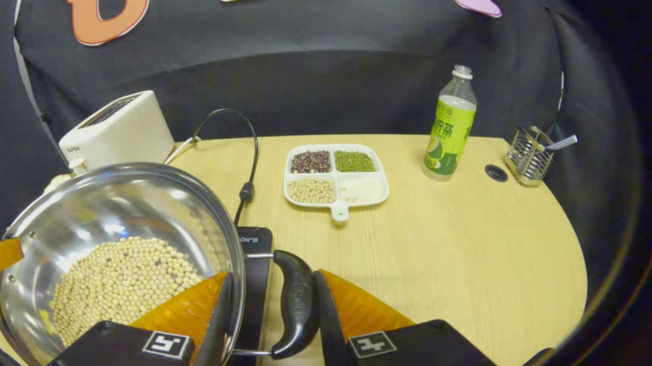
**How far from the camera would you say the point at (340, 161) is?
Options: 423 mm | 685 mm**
423 mm

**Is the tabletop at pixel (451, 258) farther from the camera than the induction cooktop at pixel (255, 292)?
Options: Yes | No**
Yes

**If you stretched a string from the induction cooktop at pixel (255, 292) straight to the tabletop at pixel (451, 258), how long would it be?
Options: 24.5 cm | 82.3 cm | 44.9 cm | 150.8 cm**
24.5 cm

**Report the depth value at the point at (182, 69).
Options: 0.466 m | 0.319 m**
0.466 m

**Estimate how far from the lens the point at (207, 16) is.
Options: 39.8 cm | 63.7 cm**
39.8 cm

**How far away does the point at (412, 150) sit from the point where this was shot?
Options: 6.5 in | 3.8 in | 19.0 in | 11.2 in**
19.0 in

